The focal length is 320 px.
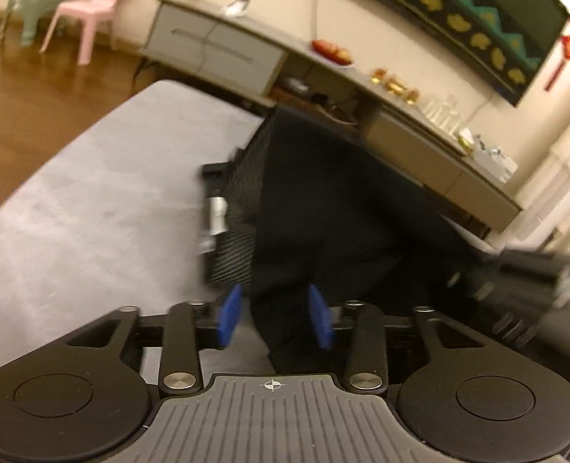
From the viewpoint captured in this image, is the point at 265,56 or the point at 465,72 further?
the point at 465,72

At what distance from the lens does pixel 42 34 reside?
46.89 inches

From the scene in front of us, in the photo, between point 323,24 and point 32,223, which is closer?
point 32,223

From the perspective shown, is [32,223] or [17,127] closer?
[32,223]

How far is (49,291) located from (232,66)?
1338 millimetres

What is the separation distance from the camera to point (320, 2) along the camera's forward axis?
129.4 cm

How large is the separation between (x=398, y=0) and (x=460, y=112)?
31.48 inches

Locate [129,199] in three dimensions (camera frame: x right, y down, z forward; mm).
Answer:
(-131, -26, 240)

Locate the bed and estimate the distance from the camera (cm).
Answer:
[71,214], 20.3 cm

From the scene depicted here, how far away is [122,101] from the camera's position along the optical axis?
3.771 ft

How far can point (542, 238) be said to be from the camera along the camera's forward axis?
162.7 centimetres

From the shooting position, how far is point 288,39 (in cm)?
129.3

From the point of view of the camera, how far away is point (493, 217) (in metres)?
1.641

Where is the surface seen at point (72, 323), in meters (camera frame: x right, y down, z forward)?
(-0.129, 0.058, 0.154)

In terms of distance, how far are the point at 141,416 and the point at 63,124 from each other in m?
1.228

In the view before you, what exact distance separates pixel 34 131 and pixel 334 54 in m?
1.368

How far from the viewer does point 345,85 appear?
152.1 cm

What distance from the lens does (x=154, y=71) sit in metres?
1.447

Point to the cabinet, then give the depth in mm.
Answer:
(223, 47), 1190 mm
